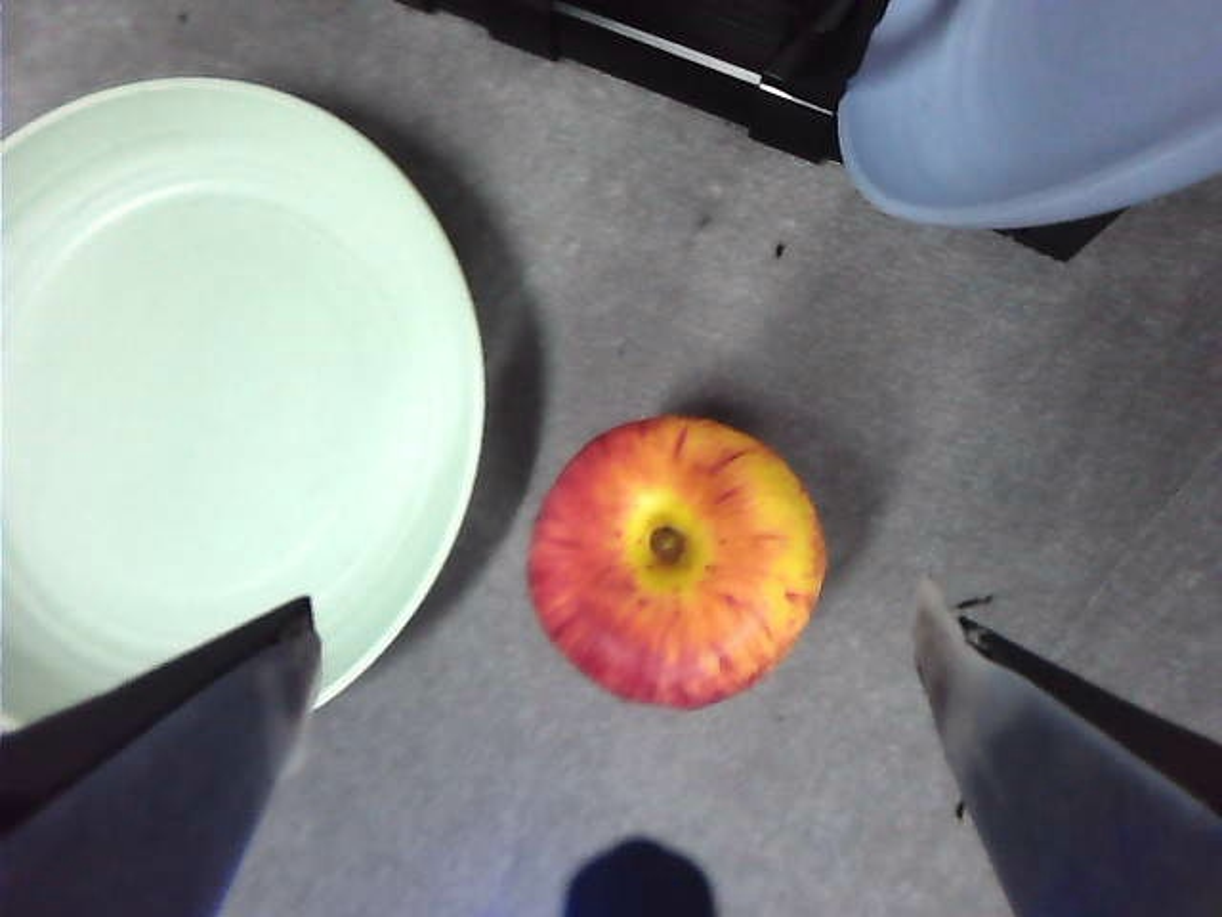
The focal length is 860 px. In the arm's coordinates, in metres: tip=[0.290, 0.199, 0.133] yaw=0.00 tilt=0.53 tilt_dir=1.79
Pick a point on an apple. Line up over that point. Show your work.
Apple: pixel (676, 545)
Spot straight below the gripper: (656, 611)
Gap right in the image: about 0.004 m
Gap up in the image: about 0.015 m
Image right, in the arm's axes = (cos(yaw), sin(yaw)) = (cos(0.00), sin(0.00)) = (1.000, 0.000)
Image up, in the arm's axes = (-sin(yaw), cos(yaw)) = (0.000, 1.000)
Move = gap right * image right + gap up * image up = 0.004 * (1.000, 0.000) + 0.015 * (0.000, 1.000) = (0.004, 0.015) m
Target = tip + move = (0.290, 0.199) + (0.004, 0.015) = (0.294, 0.214) m
Length of the move = sqrt(0.004^2 + 0.015^2) = 0.016 m
Lined up before the move (within 0.02 m)? 0.016 < 0.02, so yes
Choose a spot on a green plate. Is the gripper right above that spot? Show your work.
Green plate: pixel (243, 363)
Spot straight below the gripper: (656, 611)
Gap right in the image: about -0.137 m
Gap up in the image: about 0.074 m
Image right, in the arm's axes = (cos(yaw), sin(yaw)) = (cos(0.00), sin(0.00)) = (1.000, 0.000)
Image up, in the arm's axes = (-sin(yaw), cos(yaw)) = (0.000, 1.000)
Move = gap right * image right + gap up * image up = -0.137 * (1.000, 0.000) + 0.074 * (0.000, 1.000) = (-0.137, 0.074) m
Target = tip + move = (0.290, 0.199) + (-0.137, 0.074) = (0.153, 0.273) m
Length of the move = sqrt((-0.137)^2 + 0.074^2) = 0.156 m
Lined up (within 0.02 m)? 0.156 >= 0.02, so no
